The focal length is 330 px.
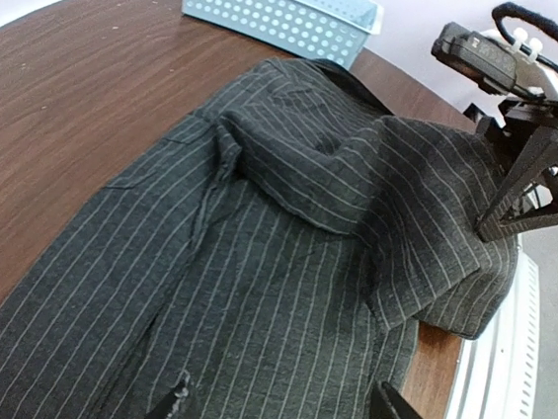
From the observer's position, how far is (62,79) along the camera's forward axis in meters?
0.292

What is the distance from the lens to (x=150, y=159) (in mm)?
247

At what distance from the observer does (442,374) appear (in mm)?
237

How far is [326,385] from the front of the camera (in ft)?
0.643

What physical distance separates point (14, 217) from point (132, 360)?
146mm

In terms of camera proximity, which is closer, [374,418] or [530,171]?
[374,418]

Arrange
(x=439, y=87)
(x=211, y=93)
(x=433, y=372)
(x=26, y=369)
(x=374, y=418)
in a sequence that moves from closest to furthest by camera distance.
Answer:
(x=374, y=418), (x=26, y=369), (x=433, y=372), (x=211, y=93), (x=439, y=87)

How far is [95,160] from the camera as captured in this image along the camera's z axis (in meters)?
0.250

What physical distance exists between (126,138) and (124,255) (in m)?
0.122

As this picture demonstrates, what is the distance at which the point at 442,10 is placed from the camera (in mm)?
492

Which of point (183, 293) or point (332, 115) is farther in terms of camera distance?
point (332, 115)

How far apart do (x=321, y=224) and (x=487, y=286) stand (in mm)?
137

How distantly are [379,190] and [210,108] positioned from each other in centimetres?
17.0

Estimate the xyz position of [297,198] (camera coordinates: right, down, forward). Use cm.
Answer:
(1.4, -0.8, 24.8)

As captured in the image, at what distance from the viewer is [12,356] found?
0.143m

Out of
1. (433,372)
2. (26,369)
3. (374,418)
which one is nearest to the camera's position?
(374,418)

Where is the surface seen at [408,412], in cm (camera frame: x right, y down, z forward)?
(3.3, 5.0, 6.8)

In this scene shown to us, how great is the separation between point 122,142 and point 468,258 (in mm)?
289

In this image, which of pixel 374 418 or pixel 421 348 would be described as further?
pixel 421 348

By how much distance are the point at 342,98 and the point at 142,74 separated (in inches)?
9.37

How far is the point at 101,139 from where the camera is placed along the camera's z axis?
26.4 centimetres

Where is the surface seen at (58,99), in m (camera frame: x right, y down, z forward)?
(-0.222, -0.114, 0.275)

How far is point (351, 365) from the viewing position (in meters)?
0.207
